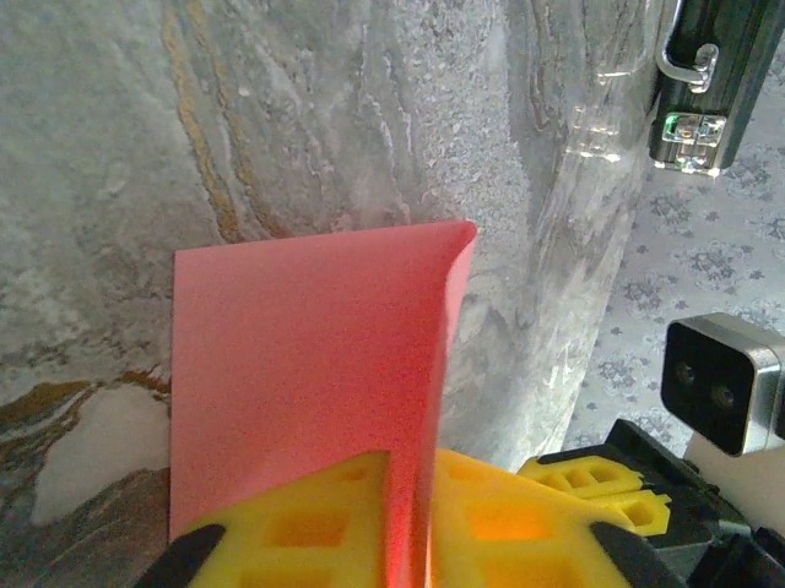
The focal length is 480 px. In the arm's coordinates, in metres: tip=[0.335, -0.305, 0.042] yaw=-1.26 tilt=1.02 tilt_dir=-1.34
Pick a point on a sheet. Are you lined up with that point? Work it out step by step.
Sheet: at (307, 368)
Going straight down, the gripper lands at: (317, 431)
Error right in the image ≈ 0.000 m
Error up in the image ≈ 0.017 m
Image right, in the arm's axes = (cos(yaw), sin(yaw)) = (cos(-1.26), sin(-1.26)) = (0.306, -0.952)
Image up, in the arm's axes = (-sin(yaw), cos(yaw)) = (0.952, 0.306)
Move = error right × image right + error up × image up = 0.000 × (0.306, -0.952) + 0.017 × (0.952, 0.306) = (0.016, 0.005) m
Target = tip + move = (0.335, -0.305) + (0.016, 0.005) = (0.351, -0.300) m
Distance to move = √(0.016² + 0.005²) = 0.017 m
Lined up (within 0.02 m)? 0.017 < 0.02, so yes
